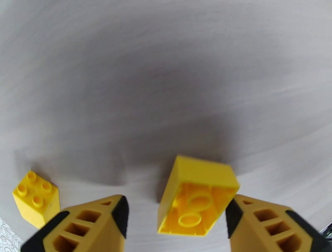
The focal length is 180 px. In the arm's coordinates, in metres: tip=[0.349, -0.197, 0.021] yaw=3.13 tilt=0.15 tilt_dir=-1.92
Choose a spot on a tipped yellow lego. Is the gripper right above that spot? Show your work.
Tipped yellow lego: pixel (198, 196)
Spot straight below the gripper: (175, 208)
Gap right in the picture ≈ 0.011 m
Gap up in the picture ≈ 0.014 m
Picture right, in the arm's axes = (cos(yaw), sin(yaw)) = (cos(3.13), sin(3.13)) = (-1.000, 0.012)
Picture up, in the arm's axes = (-sin(yaw), cos(yaw)) = (-0.012, -1.000)
Move = gap right × picture right + gap up × picture up = 0.011 × (-1.000, 0.012) + 0.014 × (-0.012, -1.000) = (-0.011, -0.014) m
New position = tip + move = (0.349, -0.197) + (-0.011, -0.014) = (0.338, -0.211) m
Length of the move = √((-0.011)² + (-0.014)²) = 0.018 m
Lined up (within 0.02 m)? 0.018 < 0.02, so yes
